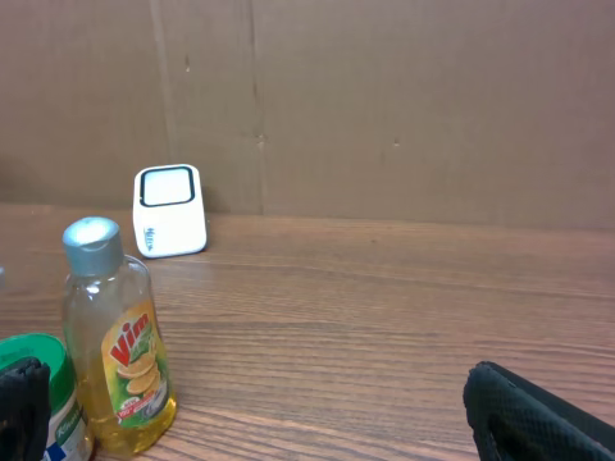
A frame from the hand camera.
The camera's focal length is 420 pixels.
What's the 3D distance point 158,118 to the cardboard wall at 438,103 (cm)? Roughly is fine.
40 centimeters.
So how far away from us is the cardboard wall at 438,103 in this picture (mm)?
550 millimeters.
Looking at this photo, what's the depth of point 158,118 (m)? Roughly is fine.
0.62 meters.
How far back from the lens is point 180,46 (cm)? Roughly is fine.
57 centimeters.
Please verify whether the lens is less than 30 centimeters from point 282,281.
No.
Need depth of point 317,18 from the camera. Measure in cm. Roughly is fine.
53 centimeters.
